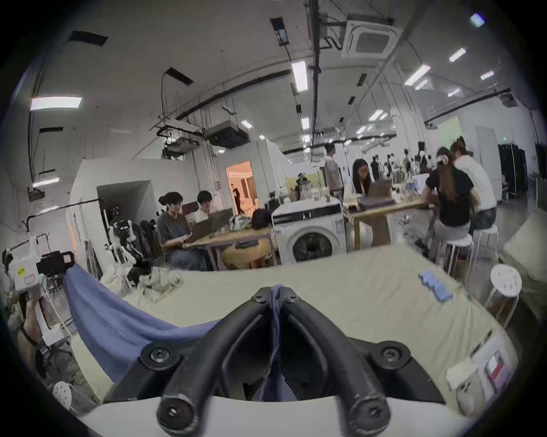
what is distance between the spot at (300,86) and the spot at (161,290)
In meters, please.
4.507
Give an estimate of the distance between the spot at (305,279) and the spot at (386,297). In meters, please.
0.422
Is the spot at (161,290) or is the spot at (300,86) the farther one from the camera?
spot at (300,86)
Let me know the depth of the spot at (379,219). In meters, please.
1.642
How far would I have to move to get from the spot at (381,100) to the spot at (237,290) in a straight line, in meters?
7.914
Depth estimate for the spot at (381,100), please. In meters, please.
4.476
